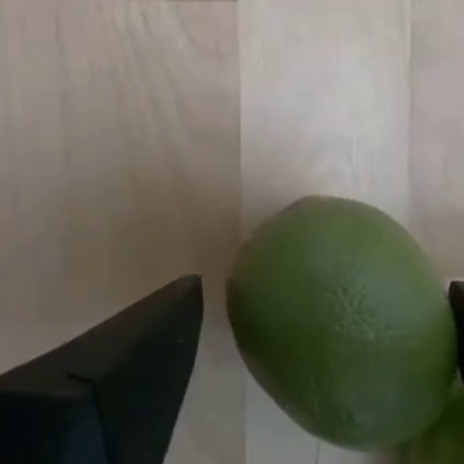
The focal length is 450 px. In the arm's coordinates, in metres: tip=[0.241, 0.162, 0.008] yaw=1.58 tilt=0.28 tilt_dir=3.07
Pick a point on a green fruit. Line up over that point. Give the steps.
Green fruit: at (338, 308)
Going straight down, the gripper lands at: (331, 296)
Error right in the image ≈ -0.002 m
Error up in the image ≈ 0.004 m
Image right, in the arm's axes = (cos(yaw), sin(yaw)) = (cos(1.58), sin(1.58)) = (-0.009, 1.000)
Image up, in the arm's axes = (-sin(yaw), cos(yaw)) = (-1.000, -0.009)
Move = error right × image right + error up × image up = -0.002 × (-0.009, 1.000) + 0.004 × (-1.000, -0.009) = (-0.004, -0.002) m
New position = tip + move = (0.241, 0.162) + (-0.004, -0.002) = (0.237, 0.160) m
Distance to move = √((-0.004)² + (-0.002)²) = 0.004 m
Lined up already (within 0.02 m)? 0.004 < 0.02, so yes
